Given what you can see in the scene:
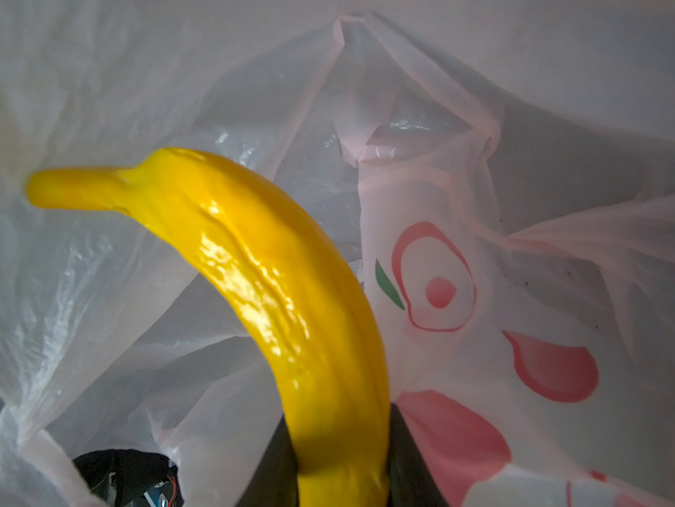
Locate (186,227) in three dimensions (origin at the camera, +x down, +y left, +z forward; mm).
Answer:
(-6, 34, 66)

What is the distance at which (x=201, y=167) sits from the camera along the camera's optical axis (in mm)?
65

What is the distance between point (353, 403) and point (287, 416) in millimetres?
18

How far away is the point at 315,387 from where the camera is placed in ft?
0.228

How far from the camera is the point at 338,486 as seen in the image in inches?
2.75

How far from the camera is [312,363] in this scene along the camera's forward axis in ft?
0.226

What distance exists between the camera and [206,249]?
67 mm

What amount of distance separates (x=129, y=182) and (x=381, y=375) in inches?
2.94

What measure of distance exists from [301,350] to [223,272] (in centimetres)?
2.5

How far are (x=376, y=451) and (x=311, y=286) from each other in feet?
0.139

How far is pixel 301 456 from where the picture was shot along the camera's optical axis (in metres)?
0.072

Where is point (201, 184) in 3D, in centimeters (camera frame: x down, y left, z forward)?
(-1.4, 3.1, 6.5)

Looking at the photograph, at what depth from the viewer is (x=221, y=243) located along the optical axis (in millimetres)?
67

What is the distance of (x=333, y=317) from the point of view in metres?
0.069

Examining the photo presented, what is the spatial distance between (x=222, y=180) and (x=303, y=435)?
6.1cm

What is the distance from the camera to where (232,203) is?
0.065m

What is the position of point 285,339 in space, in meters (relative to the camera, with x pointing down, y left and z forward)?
(0.019, 0.012, 0.069)
